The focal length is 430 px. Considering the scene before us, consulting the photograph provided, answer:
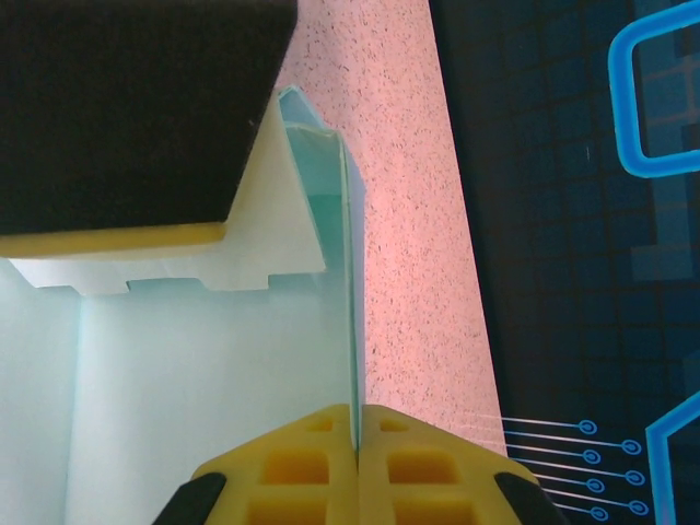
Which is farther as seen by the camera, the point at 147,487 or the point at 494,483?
the point at 147,487

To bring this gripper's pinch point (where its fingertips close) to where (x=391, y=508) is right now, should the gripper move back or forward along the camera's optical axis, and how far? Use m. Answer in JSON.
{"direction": "back", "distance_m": 0.037}

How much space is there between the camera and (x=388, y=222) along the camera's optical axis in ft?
1.046

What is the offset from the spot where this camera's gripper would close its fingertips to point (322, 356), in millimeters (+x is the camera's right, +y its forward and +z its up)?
(-11, 46, 6)

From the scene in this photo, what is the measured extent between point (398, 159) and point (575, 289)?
0.240 meters

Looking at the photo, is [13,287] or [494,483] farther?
[13,287]

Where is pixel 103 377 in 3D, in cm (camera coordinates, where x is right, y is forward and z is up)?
(-9.1, 15.5, -4.0)

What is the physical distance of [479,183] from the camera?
1.500ft

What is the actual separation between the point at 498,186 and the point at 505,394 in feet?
0.804

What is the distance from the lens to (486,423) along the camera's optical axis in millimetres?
452

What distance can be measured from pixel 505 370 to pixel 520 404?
0.044m

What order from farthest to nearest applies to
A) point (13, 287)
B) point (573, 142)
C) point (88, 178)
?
point (573, 142)
point (13, 287)
point (88, 178)

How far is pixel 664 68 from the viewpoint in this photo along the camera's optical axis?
35.3 centimetres

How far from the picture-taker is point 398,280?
323 mm

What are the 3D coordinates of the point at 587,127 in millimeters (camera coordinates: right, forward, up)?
(219, 393, 129)

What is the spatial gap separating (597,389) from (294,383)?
42.7 cm

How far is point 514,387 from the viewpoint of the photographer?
49.9 cm

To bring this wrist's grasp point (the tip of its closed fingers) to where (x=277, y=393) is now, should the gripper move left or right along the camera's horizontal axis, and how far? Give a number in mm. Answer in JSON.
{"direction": "left", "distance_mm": 26}

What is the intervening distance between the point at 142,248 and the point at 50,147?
0.065 ft

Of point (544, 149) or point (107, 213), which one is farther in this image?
point (544, 149)

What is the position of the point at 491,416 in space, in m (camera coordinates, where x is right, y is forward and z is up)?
(0.153, 0.466, -0.163)

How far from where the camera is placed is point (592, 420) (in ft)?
1.515

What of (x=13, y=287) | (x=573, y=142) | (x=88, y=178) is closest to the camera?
(x=88, y=178)

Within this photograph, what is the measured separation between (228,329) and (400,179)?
8.87 inches

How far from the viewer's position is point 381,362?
29.5 cm

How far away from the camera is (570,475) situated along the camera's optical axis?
19.32 inches

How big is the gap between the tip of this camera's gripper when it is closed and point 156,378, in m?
0.094
